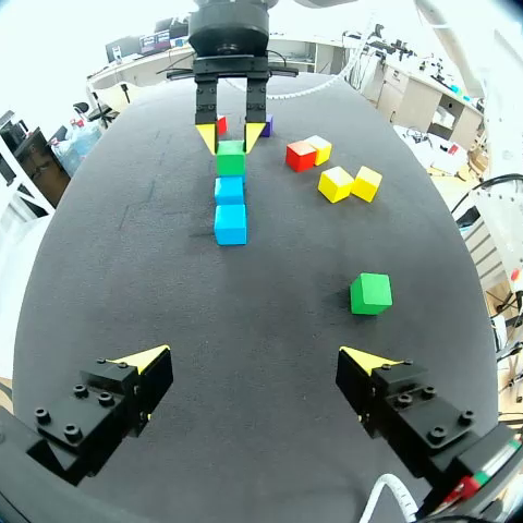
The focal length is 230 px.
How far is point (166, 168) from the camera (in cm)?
31.0
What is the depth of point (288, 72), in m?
0.177
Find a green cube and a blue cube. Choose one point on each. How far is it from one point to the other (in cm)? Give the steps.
Green cube: at (229, 153), depth ≈ 22.3 cm
Blue cube: at (229, 217), depth ≈ 22.5 cm
Gap in the image plane ≈ 7.2 cm
Depth gap = 22.5 - 22.3 = 0.2 cm
Distance = √(gap in the image plane² + depth gap²) = √(7.2² + 0.2²) = 7.2 cm
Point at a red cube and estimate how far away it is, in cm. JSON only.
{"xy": [300, 153], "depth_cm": 27.3}
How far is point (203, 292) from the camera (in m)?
0.219
